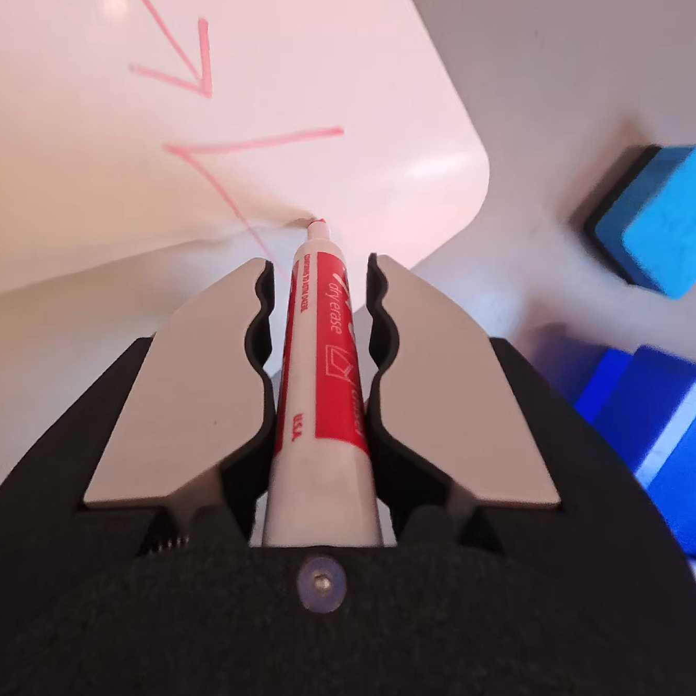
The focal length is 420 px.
[request] i need the depth for point (x=620, y=158)
I need it in inches.
[reply] 7.1
[request] how far apart point (x=565, y=463) and point (x=356, y=372)
I need it in inches.
[reply] 1.6
[request] What's the depth of point (x=356, y=372) in this frame (inches)?
[reply] 3.6
[request] Report the point-to-point distance between point (x=46, y=47) and point (x=497, y=194). I need it in inches.
[reply] 6.6
[request] Point (x=565, y=463) is how far from the camera (inches)?
[reply] 2.9
[request] Tell me the distance from the viewpoint to point (x=46, y=47). I need it in inches.
[reply] 4.2
[request] Between point (x=25, y=292) and point (x=372, y=54), how far is it (inches)?
[reply] 5.8
